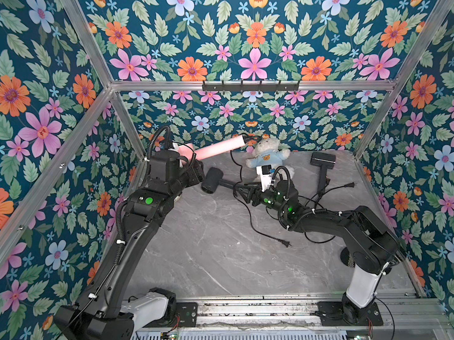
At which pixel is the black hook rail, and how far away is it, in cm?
(224, 87), 94.1 cm
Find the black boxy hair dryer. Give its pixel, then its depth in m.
(326, 160), 1.122 m
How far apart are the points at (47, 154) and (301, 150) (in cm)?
108.6
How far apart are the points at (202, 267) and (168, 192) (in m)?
0.45
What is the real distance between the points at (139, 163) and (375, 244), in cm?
115.8
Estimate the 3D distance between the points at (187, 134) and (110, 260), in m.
0.83
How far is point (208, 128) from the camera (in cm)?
114.5
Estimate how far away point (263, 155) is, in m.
1.11
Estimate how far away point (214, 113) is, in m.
1.08
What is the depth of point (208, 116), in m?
1.09
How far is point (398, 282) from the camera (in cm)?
82.0
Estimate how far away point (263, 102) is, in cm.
103.3
